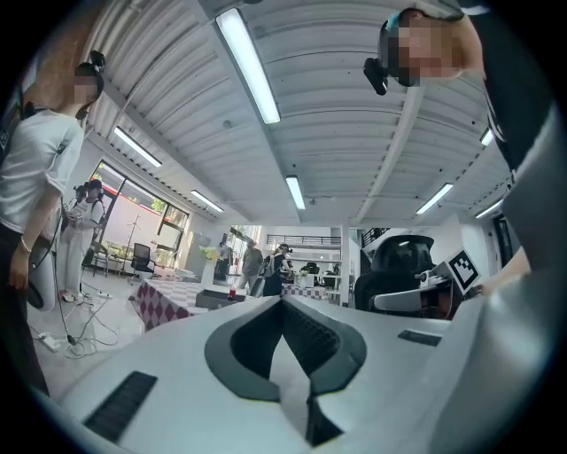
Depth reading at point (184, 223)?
4.45 metres.
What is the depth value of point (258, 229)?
5.87 metres.
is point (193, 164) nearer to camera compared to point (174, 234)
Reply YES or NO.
YES.
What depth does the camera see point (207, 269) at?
0.96 metres.
